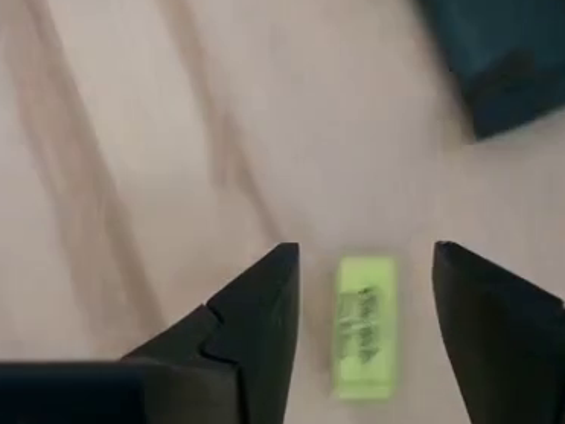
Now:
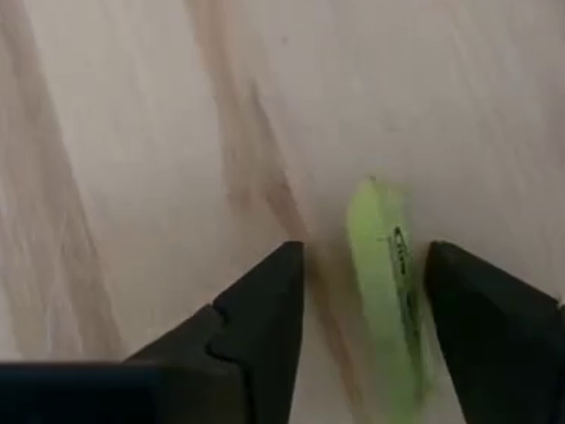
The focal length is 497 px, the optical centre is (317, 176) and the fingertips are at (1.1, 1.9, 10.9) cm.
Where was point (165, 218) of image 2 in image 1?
[172, 196]
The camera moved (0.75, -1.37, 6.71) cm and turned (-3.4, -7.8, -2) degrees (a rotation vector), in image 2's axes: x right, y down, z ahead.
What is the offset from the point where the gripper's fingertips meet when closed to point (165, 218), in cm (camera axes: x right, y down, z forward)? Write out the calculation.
Same point in image 1: (172, 196)
Lens distortion: small
With the camera's turn undone = (172, 196) rotated by (3.4, 7.8, 2) degrees = (243, 163)
Shift in x = 243 - 165 = 78 px
Pixels from centre = 243 - 317 = -74 px
Depth = (focal length * move right - pixels from centre * move ahead) / shift = (497 * 0.75 - (-74) * 6.71) / 78 = (372.75 - (-496.54)) / 78 = 869.29 / 78 = 11.1 cm
Right of the camera = (x - centre x) * depth / focal length = (165 - 317) * 11.1 / 497 = -3.4 cm
Down from the camera = (y - centre y) * depth / focal length = (218 - 176) * 11.1 / 497 = 0.9 cm
From the fingertips = (right, down, depth) - fingertips = (-3.4, 0.9, 11.1) - (1.1, 1.9, 10.9) = (-4.5, -1.0, 0.2) cm
Would the fingertips close on that exact spot? maybe
